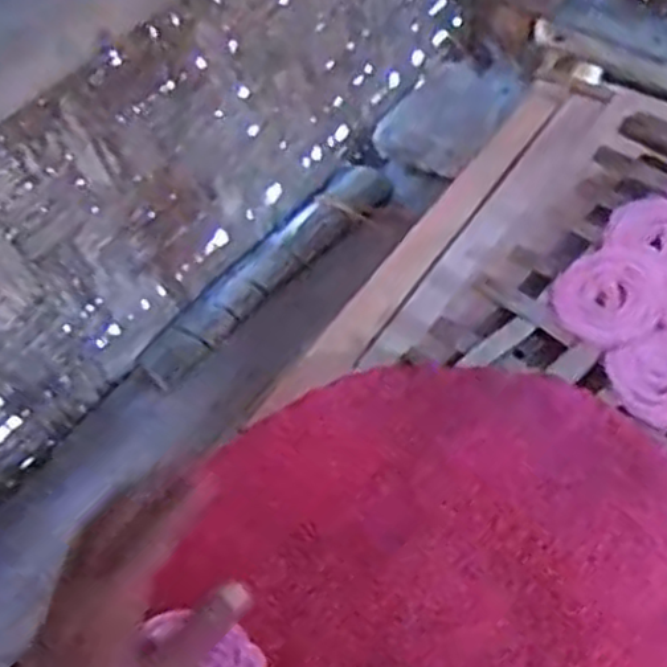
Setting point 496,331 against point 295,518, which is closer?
point 295,518

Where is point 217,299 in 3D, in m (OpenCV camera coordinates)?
(-0.101, -0.028, 0.825)

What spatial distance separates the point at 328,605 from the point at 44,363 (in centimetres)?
35.7

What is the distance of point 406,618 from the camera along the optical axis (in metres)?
0.487

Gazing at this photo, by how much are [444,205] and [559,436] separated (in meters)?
0.251

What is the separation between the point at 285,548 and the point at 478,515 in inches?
4.49

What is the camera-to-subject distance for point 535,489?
0.528 meters

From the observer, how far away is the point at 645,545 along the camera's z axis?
498mm

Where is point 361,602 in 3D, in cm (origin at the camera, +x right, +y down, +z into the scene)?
(1.6, 15.0, 49.2)

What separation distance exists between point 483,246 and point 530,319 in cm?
11.9

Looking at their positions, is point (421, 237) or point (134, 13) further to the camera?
point (421, 237)

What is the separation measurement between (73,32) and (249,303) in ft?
1.099

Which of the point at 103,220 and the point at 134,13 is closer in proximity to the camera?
the point at 134,13

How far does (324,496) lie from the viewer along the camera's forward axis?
0.526 metres

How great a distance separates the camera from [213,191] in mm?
809

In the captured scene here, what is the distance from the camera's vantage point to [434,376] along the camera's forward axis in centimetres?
58.7

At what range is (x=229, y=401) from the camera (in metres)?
0.814

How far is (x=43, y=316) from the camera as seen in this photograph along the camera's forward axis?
0.723 metres

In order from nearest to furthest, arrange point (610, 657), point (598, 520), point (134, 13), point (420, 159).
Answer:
point (610, 657), point (598, 520), point (134, 13), point (420, 159)

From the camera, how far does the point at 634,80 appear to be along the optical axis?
3.061 feet

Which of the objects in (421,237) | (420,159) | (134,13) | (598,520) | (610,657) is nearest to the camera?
(610,657)

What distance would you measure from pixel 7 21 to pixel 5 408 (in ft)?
1.025

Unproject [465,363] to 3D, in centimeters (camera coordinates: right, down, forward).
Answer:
(8.7, 2.0, 59.6)
